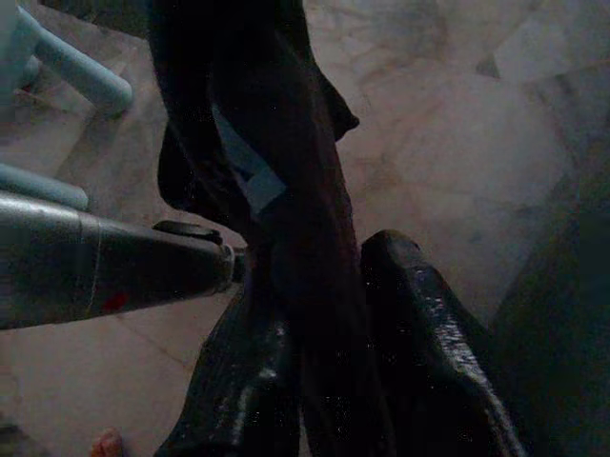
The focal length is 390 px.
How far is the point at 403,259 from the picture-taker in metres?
0.07

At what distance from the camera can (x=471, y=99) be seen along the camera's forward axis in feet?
2.45

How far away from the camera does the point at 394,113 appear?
2.465 ft

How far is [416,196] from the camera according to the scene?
71.7 cm

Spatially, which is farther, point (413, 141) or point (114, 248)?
point (413, 141)

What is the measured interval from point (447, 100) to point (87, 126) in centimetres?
78.6

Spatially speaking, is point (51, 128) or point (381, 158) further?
point (51, 128)

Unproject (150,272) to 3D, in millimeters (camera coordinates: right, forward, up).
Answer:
(-125, 311, -40)

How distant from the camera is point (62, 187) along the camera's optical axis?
77.5cm

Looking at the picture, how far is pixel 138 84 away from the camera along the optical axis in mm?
858

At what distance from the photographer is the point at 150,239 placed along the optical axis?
319 millimetres

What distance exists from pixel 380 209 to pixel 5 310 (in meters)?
0.59

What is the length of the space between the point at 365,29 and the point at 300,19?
0.81 m

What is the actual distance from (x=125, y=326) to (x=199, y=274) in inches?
18.69

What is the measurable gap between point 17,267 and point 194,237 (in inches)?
8.08

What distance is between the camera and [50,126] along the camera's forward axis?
90.1 cm

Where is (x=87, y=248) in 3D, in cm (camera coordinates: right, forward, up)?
(-15.1, 26.5, -1.7)

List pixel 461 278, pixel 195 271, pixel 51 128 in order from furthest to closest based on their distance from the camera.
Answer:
1. pixel 51 128
2. pixel 461 278
3. pixel 195 271

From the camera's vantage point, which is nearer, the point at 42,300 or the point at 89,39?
the point at 42,300

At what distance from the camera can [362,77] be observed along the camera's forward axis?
769 millimetres

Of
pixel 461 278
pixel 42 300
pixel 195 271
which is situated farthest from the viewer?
pixel 461 278

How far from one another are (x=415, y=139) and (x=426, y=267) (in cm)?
71.4

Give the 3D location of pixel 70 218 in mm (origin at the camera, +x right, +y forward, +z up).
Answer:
(-159, 259, 4)
